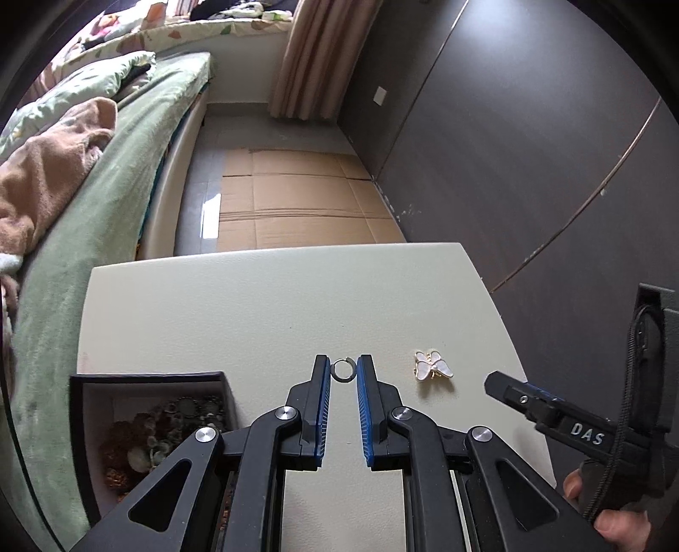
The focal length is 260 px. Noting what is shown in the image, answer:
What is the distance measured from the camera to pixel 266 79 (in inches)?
41.30

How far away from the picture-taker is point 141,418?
0.108 metres

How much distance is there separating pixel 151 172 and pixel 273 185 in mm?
629

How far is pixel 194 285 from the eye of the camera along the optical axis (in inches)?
7.60

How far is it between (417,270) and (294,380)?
0.569 ft

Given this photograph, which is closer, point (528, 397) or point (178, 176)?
point (528, 397)

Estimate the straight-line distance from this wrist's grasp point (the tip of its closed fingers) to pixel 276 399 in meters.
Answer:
0.072

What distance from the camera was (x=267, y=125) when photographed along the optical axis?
1.193m

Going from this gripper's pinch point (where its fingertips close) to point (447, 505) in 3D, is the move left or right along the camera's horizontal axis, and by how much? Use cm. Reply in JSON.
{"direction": "right", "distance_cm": 2.2}

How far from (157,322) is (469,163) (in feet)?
2.657

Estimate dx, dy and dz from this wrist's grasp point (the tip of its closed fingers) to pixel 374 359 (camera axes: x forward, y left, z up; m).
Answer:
(0.078, -0.027, -0.018)

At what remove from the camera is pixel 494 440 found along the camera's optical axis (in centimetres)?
5.5

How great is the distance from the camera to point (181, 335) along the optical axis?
0.558 feet

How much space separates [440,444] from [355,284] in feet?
0.626

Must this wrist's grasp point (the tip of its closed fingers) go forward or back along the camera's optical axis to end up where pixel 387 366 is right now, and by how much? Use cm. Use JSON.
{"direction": "forward", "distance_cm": 7.9}

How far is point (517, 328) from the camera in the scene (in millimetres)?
561

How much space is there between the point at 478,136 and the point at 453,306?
24.62 inches

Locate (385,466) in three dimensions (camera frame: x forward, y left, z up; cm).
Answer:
(6.2, -1.3, -4.8)

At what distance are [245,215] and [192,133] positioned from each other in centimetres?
40.4

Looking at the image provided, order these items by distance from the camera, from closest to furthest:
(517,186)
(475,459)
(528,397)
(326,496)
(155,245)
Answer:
(475,459)
(528,397)
(326,496)
(155,245)
(517,186)

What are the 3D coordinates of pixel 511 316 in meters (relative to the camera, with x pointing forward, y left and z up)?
(0.578, -0.444, -0.054)

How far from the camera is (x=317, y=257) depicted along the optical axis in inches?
9.63

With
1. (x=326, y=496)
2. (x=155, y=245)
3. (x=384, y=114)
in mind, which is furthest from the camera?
(x=384, y=114)

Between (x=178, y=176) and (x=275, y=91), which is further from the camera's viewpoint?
(x=275, y=91)

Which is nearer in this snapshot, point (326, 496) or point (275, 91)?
point (326, 496)

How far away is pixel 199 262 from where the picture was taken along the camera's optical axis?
20.5cm

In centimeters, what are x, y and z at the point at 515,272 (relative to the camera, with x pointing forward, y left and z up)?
(55.8, -44.3, 5.8)
